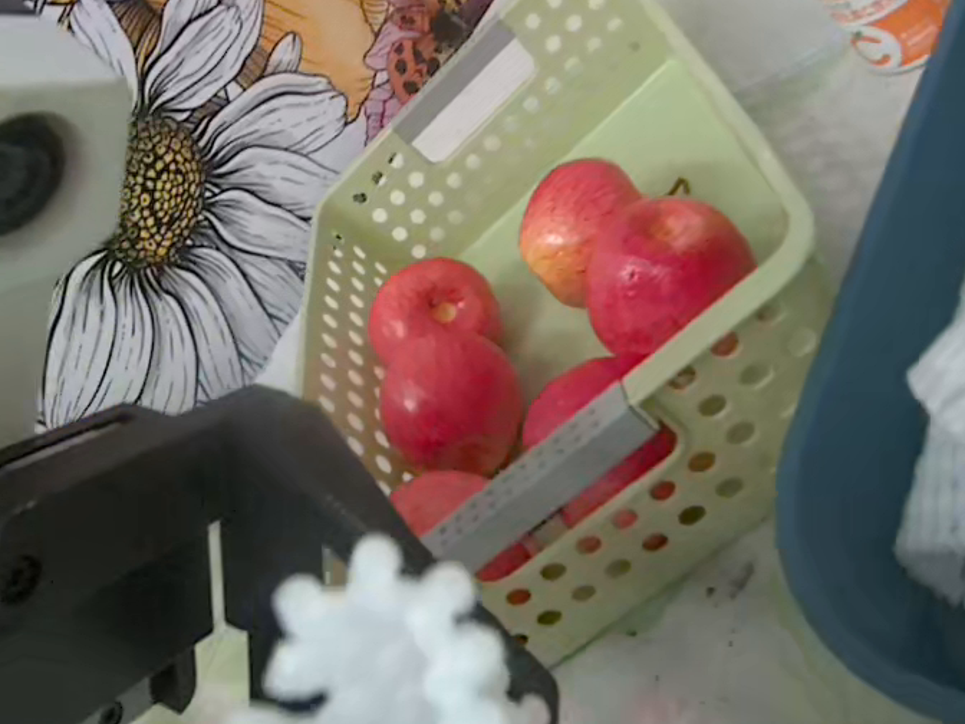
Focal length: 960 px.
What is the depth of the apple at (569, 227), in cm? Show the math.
Real span ≈ 5.2 cm
Edges: (541, 282), (604, 161)
Span in pixels = √((604 - 541)² + (282 - 161)²) = 136 px
Distance from the camera = focal length · real span / span in pixels = 960 · 5.2 / 136 = 36.7 cm
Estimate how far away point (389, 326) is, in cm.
43.3
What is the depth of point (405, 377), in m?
0.39
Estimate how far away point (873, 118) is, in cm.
37.4
